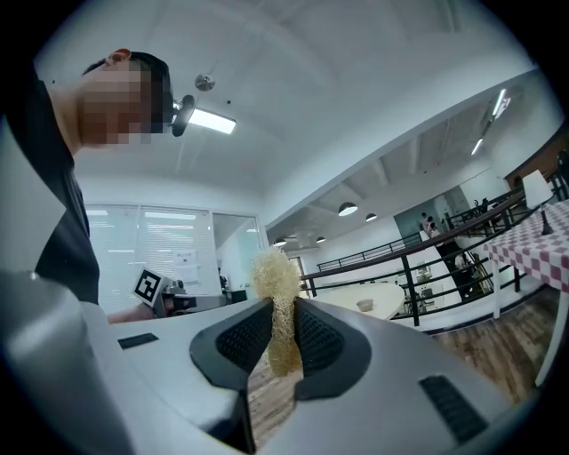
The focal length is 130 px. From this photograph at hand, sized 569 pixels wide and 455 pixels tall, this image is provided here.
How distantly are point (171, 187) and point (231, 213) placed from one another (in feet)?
3.421

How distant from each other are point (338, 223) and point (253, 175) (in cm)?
500.8

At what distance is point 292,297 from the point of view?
0.353 feet

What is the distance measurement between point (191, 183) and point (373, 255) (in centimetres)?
676.6

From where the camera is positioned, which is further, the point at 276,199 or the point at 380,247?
the point at 380,247

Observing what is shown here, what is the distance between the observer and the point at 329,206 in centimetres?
541.4

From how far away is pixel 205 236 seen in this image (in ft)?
5.525

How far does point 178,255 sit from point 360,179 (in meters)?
5.139

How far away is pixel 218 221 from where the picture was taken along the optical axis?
212.8cm

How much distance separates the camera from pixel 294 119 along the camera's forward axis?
182.4 cm

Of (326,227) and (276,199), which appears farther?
(326,227)

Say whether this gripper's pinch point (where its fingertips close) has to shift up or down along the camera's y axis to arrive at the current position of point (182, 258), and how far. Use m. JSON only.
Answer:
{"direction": "down", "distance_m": 0.288}

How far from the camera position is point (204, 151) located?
192.5 cm

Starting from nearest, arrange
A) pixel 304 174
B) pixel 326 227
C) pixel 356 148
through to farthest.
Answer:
pixel 356 148, pixel 304 174, pixel 326 227

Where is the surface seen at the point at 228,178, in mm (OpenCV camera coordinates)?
(-1065, -993, 2305)

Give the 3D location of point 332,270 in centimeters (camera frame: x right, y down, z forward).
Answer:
(61.1, 52.3, 165.8)

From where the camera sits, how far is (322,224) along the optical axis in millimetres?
6722

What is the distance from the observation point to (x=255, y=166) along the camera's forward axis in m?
2.625

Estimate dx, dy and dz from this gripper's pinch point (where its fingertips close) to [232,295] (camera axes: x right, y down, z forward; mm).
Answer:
(-1121, 1327, 2462)

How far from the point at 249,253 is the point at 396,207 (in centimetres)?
575.6

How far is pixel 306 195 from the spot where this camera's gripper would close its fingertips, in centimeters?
182.5

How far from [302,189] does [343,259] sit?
551.4cm

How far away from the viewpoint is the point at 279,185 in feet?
7.436

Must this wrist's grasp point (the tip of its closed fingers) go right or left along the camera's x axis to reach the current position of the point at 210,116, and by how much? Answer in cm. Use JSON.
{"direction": "left", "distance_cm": 82.0}

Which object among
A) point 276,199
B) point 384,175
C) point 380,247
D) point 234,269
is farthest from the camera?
point 380,247

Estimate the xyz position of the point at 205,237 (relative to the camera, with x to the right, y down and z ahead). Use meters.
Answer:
(-1.099, 0.096, 1.679)

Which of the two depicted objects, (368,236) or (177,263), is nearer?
(177,263)
